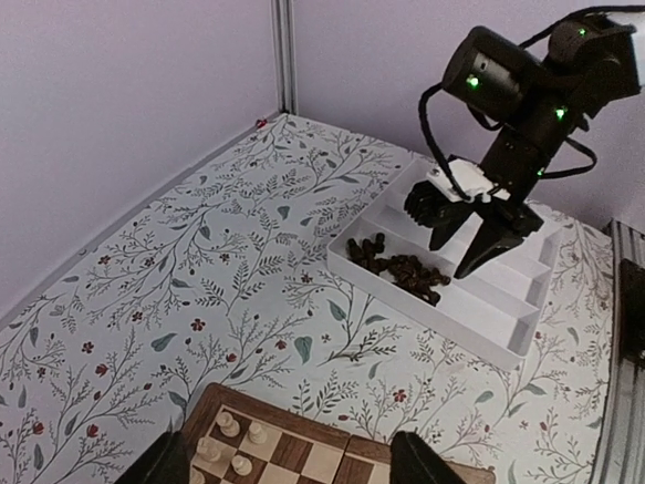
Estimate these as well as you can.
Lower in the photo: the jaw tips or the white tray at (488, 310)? the jaw tips
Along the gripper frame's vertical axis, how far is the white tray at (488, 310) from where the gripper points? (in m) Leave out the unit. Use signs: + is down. 0.146
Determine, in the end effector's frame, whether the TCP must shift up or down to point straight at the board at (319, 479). down
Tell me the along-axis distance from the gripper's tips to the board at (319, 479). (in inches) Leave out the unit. 4.4
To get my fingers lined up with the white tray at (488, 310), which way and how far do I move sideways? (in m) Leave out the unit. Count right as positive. 0.243
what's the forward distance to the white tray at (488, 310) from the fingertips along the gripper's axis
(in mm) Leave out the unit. 286
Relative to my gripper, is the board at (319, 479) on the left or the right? right
